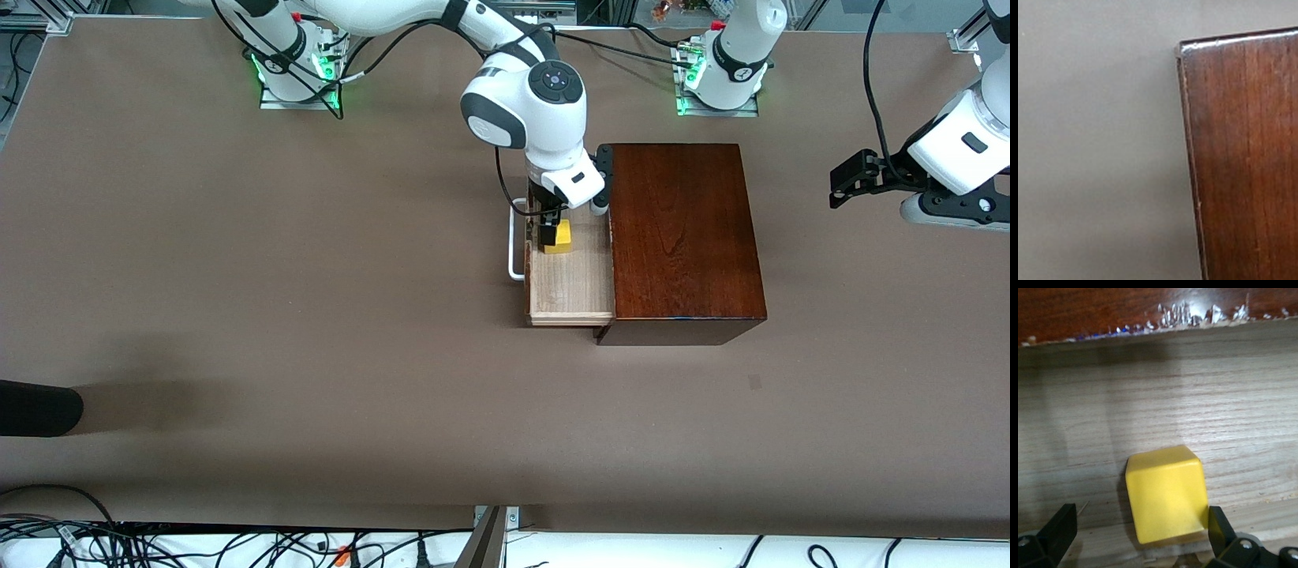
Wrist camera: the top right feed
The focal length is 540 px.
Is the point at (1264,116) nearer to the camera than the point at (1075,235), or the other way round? point at (1264,116)
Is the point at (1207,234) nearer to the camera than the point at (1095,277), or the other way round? point at (1207,234)
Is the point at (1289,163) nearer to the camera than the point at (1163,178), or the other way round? point at (1289,163)
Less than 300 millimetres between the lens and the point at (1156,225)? No.
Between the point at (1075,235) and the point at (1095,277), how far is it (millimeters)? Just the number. 53
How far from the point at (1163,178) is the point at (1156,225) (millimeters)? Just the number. 52
